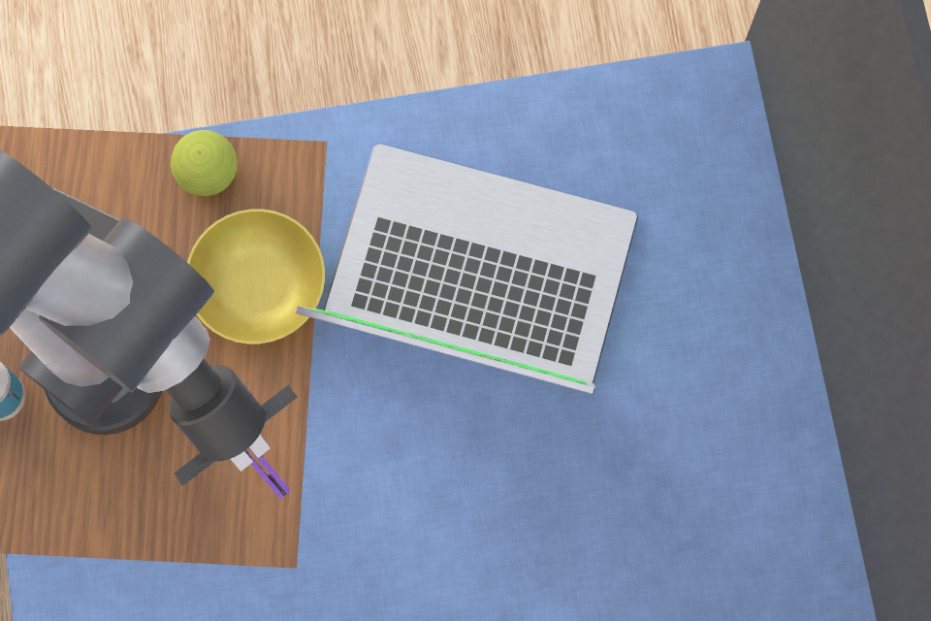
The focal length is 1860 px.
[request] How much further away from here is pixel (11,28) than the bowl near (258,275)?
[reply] Behind the bowl near (258,275), at a greater camera distance, sits pixel (11,28), by 0.72 m.
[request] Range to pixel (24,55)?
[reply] The depth of pixel (24,55) is 2.88 m.
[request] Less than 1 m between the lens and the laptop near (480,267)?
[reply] nope
